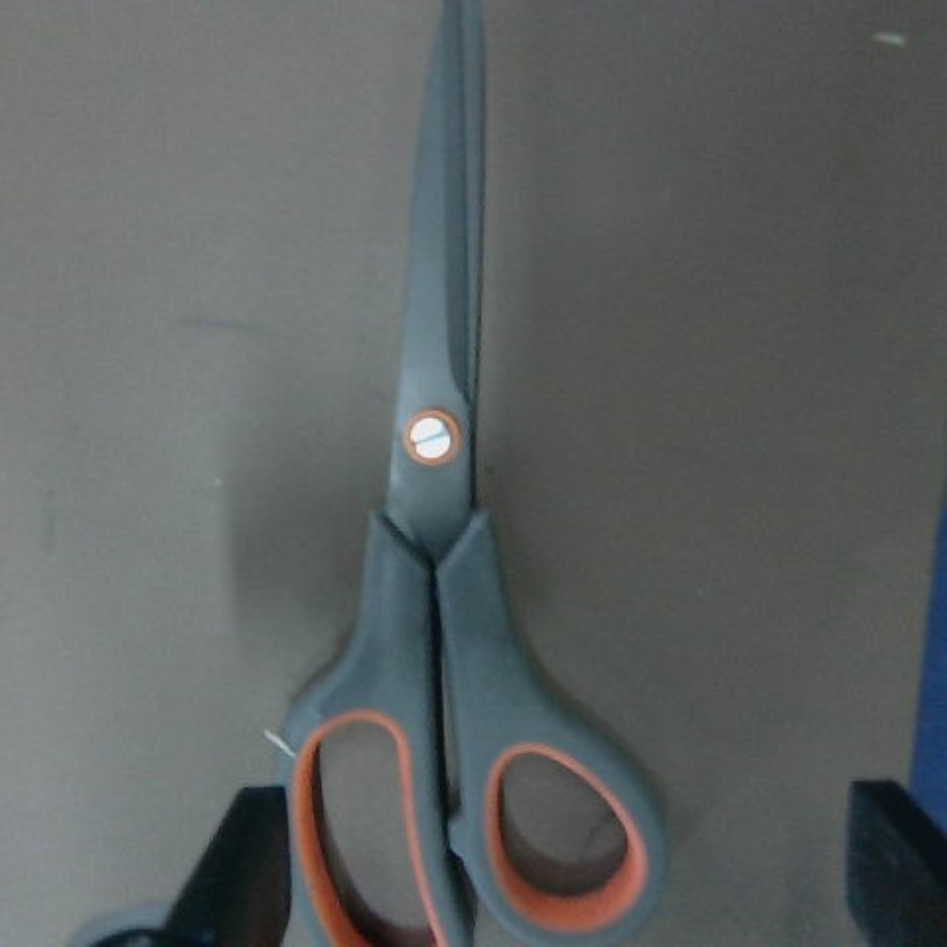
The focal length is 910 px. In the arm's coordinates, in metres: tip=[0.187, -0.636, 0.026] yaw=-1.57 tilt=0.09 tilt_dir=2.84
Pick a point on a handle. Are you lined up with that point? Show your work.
Handle: pixel (506, 715)
Going straight down, the gripper lands at: (554, 733)
Gap right in the picture ~ -0.010 m
Gap up in the picture ~ 0.004 m
Picture right, in the arm's axes = (cos(yaw), sin(yaw)) = (cos(-1.57), sin(-1.57)) = (0.001, -1.000)
Picture up, in the arm's axes = (-sin(yaw), cos(yaw)) = (1.000, 0.001)
Move = gap right * picture right + gap up * picture up = -0.010 * (0.001, -1.000) + 0.004 * (1.000, 0.001) = (0.004, 0.010) m
New position = tip + move = (0.187, -0.636) + (0.004, 0.010) = (0.191, -0.626) m
Length of the move = sqrt(0.004**2 + 0.010**2) = 0.011 m
Lined up (within 0.02 m)? 0.011 < 0.02, so yes
